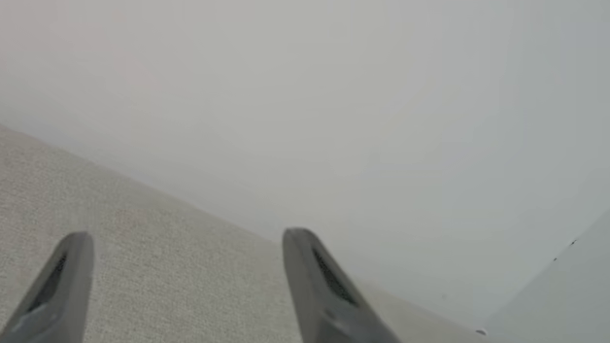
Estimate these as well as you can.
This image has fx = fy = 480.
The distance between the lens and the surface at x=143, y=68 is 21 inches.
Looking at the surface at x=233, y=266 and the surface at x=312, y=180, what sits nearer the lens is the surface at x=233, y=266.
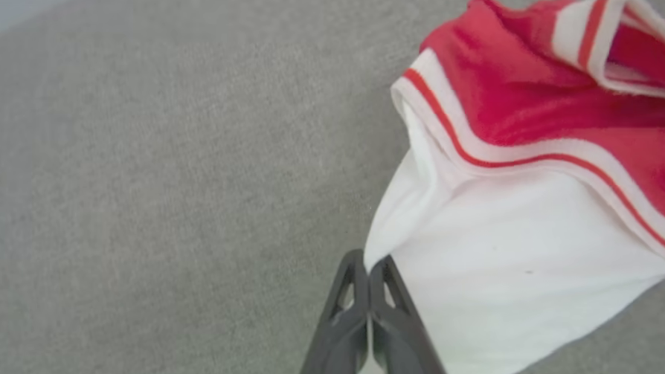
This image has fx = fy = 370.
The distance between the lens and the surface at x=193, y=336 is 7 inches.
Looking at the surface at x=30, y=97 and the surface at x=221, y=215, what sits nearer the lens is the surface at x=221, y=215.
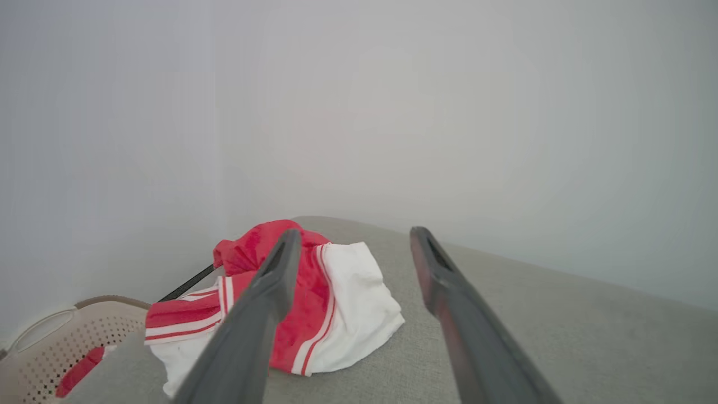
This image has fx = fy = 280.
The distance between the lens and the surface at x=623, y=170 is 21 inches.
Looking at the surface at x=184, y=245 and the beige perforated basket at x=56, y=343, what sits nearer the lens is the beige perforated basket at x=56, y=343.
